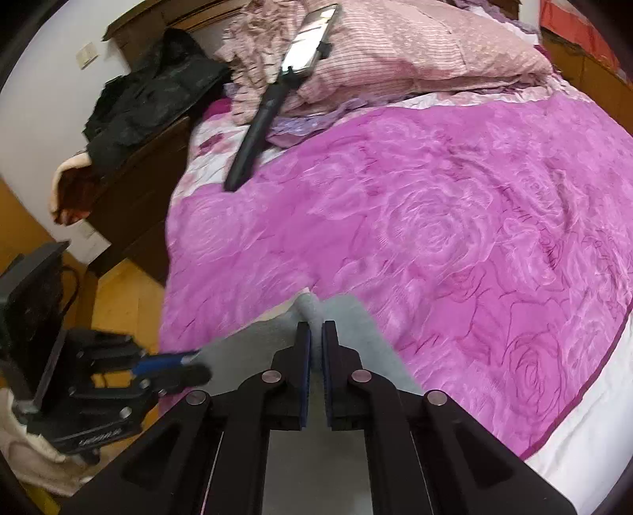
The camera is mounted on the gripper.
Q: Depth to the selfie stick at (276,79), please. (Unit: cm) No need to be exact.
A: 26 centimetres.
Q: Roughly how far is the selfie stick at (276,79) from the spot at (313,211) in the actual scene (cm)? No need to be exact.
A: 22 centimetres.
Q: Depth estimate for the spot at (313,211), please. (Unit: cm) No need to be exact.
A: 21 centimetres.
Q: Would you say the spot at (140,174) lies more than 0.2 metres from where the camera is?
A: Yes.
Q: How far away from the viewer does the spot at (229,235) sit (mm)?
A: 209 millimetres.
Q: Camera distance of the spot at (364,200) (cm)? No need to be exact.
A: 21 centimetres.
